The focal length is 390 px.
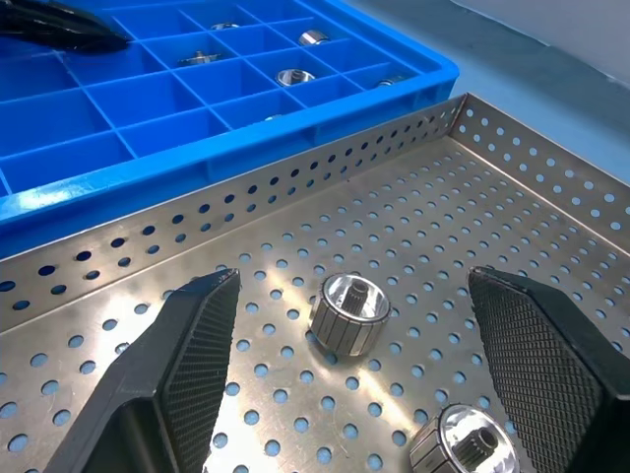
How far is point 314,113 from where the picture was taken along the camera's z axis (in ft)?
0.829

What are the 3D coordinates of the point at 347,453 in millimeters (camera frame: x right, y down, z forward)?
(17, 99, 175)

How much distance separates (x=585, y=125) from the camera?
0.447 metres

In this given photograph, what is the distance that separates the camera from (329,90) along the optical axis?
331 millimetres

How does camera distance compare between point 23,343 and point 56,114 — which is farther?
point 56,114

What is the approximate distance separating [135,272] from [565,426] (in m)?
0.215

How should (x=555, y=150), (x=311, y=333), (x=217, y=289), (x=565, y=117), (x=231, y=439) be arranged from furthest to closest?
(x=565, y=117) → (x=555, y=150) → (x=311, y=333) → (x=231, y=439) → (x=217, y=289)

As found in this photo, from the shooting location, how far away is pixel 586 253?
0.296 metres

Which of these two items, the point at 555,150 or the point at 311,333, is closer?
the point at 311,333

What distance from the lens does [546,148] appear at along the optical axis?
317 mm

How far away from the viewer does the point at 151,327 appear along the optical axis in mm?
70

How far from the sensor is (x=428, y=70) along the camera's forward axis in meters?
0.345

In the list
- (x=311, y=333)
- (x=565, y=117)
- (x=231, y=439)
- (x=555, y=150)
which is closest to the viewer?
(x=231, y=439)

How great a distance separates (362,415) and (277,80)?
274 millimetres

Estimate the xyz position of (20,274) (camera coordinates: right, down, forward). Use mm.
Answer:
(-133, 17, 176)

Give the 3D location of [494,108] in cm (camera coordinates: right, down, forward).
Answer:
(16.2, -11.2, 33.6)

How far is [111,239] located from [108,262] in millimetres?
16

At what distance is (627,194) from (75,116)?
1.333 feet

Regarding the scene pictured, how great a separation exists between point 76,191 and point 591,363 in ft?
0.661

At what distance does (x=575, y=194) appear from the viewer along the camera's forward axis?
0.313m

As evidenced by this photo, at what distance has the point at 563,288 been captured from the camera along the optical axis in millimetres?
266

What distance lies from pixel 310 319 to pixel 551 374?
15.1cm

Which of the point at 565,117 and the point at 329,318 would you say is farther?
the point at 565,117
